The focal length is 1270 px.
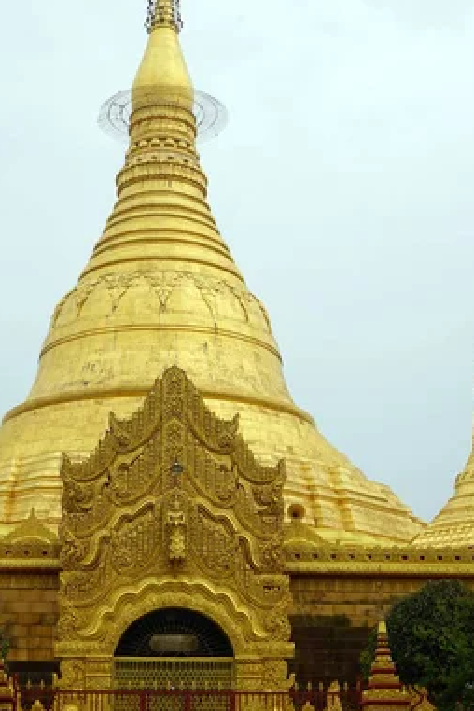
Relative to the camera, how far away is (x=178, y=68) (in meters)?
39.9

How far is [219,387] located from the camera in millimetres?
32099

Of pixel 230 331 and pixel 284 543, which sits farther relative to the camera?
pixel 230 331

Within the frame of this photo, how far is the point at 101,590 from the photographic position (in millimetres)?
22959

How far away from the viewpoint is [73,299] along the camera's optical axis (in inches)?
1401

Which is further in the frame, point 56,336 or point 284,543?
point 56,336

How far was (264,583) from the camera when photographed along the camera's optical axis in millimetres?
23327

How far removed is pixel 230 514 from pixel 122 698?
400 centimetres

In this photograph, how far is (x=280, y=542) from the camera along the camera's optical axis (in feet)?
77.7

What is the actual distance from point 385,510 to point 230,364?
5571 millimetres

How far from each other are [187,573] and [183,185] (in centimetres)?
1724

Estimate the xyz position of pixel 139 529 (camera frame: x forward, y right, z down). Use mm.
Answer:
(23412, -1813, 3212)

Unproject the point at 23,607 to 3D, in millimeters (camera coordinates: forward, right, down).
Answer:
(24815, -4218, 4973)

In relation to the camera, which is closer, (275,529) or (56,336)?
(275,529)

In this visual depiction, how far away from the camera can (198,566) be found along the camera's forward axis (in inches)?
915

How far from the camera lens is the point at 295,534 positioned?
26757 mm

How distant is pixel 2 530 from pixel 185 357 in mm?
7018

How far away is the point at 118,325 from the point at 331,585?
425 inches

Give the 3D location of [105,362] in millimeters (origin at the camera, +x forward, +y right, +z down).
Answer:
(32768, -3393, 192)

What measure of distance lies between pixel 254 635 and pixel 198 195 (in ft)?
59.8

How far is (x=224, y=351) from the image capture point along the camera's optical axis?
110 ft
